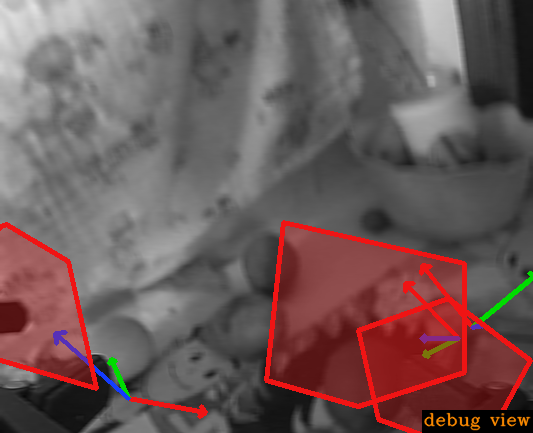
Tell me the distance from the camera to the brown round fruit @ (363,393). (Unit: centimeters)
Looks like 25.7 cm.

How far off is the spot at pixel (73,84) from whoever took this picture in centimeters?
The spot at pixel (73,84) sits about 31.4 cm away.

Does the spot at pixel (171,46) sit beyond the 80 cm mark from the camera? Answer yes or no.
no

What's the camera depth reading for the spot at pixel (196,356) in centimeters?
Approximately 37.2 cm.

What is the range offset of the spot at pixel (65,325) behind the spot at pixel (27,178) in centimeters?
Roughly 9.8 cm farther from the camera.

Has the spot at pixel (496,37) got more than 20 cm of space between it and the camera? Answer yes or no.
yes

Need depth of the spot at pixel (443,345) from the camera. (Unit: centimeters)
30.8 cm or so.

